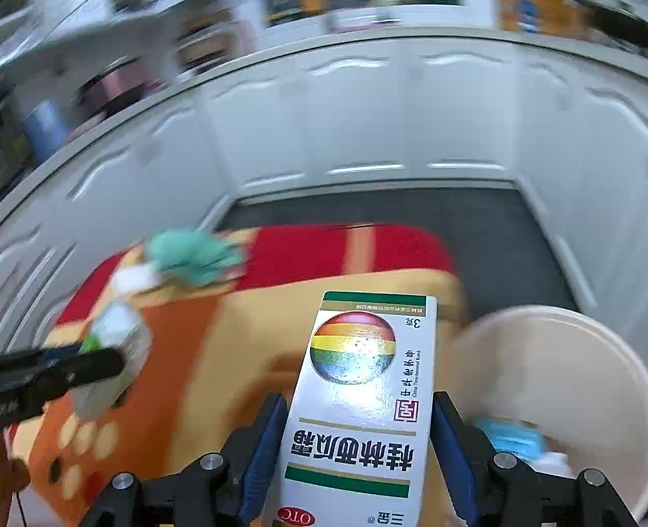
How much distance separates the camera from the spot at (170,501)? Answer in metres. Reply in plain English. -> Around 0.055 m.
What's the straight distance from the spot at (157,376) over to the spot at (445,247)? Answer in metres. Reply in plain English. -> That's roughly 1.013 m.
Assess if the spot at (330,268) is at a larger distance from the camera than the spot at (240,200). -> no
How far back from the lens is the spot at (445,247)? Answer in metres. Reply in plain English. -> Somewhere near 1.064 m.
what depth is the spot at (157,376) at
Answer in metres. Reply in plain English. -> I'd estimate 0.251 m.
